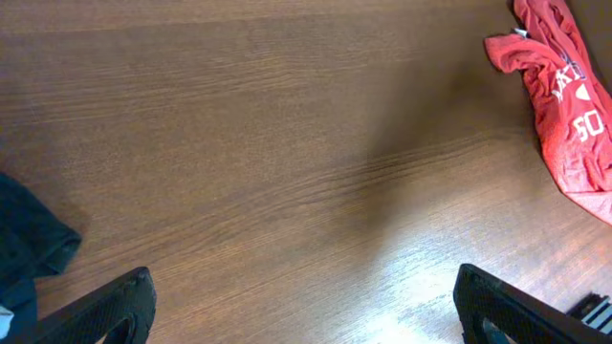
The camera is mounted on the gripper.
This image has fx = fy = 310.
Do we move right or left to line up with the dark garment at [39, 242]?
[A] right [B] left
[B]
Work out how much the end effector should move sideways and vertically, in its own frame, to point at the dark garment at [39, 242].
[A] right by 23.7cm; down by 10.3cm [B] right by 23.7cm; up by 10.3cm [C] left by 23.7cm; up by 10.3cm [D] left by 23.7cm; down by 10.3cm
[D]
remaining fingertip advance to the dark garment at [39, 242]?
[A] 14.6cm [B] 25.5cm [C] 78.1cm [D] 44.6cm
[A]
